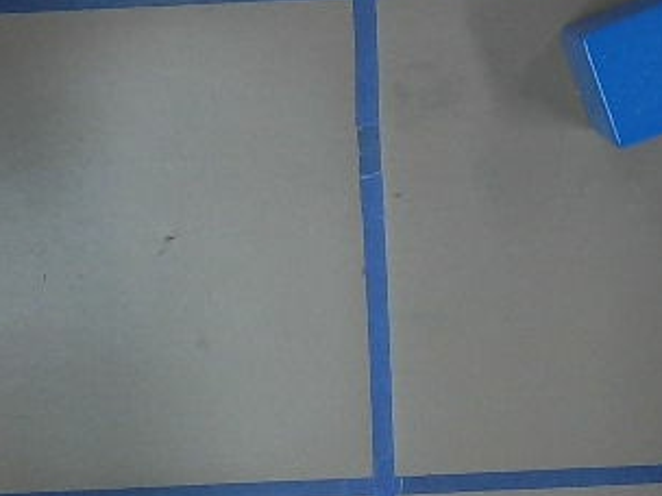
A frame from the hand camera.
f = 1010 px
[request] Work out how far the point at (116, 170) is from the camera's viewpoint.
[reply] 46.3 cm
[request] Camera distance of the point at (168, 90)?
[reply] 45.2 cm
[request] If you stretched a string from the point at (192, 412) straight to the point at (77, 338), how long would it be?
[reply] 6.5 cm
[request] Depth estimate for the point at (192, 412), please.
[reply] 49.3 cm
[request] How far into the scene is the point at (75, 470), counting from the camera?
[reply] 50.3 cm
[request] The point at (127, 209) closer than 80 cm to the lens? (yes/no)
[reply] Yes
